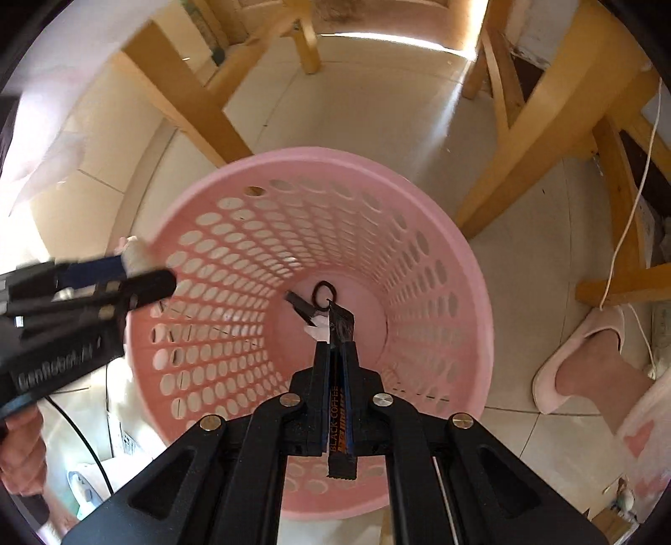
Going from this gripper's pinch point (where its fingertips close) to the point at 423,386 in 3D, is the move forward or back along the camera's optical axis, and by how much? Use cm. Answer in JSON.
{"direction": "forward", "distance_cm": 4.9}

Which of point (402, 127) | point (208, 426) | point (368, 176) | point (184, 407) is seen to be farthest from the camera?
point (402, 127)

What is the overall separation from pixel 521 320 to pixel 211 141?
0.484 metres

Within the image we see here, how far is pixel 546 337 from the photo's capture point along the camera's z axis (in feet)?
0.989

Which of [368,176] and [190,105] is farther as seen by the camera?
[190,105]

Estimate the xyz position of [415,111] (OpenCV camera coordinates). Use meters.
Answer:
(0.145, -0.310, 0.374)

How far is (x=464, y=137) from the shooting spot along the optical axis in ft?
1.171

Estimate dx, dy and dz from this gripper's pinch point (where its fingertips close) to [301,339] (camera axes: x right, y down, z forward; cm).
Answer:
(-4.8, 4.1, 21.7)

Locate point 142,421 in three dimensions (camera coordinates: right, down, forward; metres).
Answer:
(-0.419, 0.302, 0.378)

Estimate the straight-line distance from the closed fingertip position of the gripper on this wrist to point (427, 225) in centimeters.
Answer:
8.5

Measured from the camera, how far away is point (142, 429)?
377 millimetres

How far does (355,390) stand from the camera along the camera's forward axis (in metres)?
0.085

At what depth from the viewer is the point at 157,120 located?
37.5cm

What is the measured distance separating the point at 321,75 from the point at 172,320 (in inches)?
20.89

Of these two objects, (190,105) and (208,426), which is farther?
(190,105)

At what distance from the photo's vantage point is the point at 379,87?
0.389m

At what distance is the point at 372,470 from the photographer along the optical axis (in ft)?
0.457

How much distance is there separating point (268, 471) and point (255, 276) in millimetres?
252

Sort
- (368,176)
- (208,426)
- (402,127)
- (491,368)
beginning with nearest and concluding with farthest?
(208,426)
(491,368)
(368,176)
(402,127)

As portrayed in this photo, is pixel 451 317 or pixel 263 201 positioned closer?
pixel 451 317

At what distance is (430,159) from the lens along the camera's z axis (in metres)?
0.360

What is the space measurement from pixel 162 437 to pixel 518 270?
0.467m

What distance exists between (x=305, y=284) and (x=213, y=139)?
22.6cm

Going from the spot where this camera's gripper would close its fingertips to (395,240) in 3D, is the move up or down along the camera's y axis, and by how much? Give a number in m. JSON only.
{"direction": "up", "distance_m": 0.068}

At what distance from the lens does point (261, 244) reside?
0.242 meters

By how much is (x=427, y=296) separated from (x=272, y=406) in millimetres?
144

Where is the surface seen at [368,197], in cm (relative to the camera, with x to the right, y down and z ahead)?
(2.1, -5.5, 15.8)
